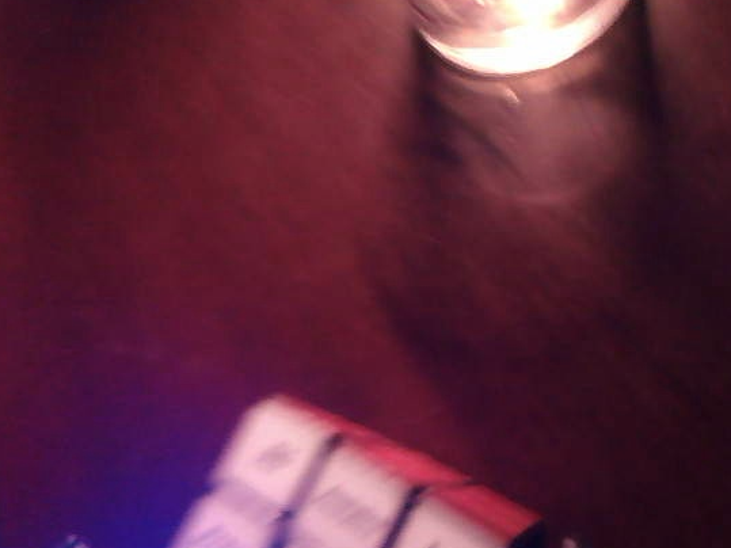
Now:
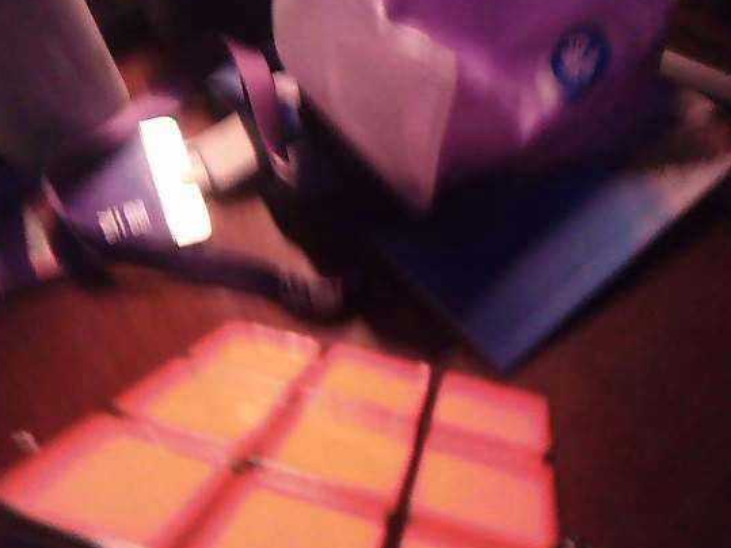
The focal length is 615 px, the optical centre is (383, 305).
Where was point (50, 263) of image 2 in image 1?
out of view
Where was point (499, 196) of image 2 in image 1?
out of view
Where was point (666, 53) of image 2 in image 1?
out of view
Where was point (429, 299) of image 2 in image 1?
out of view
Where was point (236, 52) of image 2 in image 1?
out of view
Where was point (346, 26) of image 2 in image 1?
out of view
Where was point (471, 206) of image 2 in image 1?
out of view
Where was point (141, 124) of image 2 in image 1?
out of view
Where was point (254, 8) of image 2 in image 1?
out of view
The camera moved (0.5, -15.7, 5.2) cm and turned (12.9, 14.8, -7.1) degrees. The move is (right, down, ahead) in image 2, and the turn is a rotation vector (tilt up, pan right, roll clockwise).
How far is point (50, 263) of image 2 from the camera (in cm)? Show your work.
In image 1: out of view, so can't triangulate
Depth by eye ≈ 25.1 cm
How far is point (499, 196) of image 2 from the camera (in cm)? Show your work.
In image 1: out of view, so can't triangulate
Depth by eye ≈ 24.7 cm
